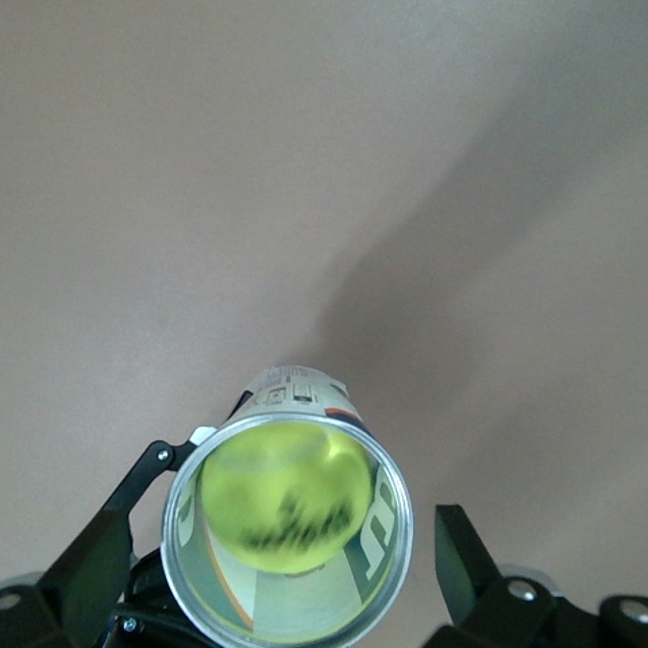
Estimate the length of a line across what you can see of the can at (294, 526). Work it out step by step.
Physical span ≈ 8.9 cm
Edges: (198, 445), (389, 606)
Apparent span = sqrt((389 - 198)^2 + (606 - 445)^2) = 250 px
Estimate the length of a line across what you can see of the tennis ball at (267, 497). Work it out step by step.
Physical span ≈ 6.8 cm
Edges: (201, 497), (371, 497)
Apparent span = 371 - 201 = 170 px
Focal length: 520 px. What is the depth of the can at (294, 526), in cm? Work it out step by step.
Depth = focal length * physical span / apparent span = 520 * 8.9 / 250 = 18.5 cm
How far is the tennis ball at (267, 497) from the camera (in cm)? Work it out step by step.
Depth = focal length * physical span / apparent span = 520 * 6.8 / 170 = 20.8 cm
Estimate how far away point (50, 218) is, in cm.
43.6
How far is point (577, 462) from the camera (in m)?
0.456
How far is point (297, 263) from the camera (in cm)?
42.6
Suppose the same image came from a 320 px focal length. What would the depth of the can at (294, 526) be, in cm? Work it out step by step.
Depth = focal length * physical span / apparent span = 320 * 8.9 / 250 = 11.4 cm
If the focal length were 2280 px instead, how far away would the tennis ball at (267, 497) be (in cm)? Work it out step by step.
Depth = focal length * physical span / apparent span = 2280 * 6.8 / 170 = 91.2 cm
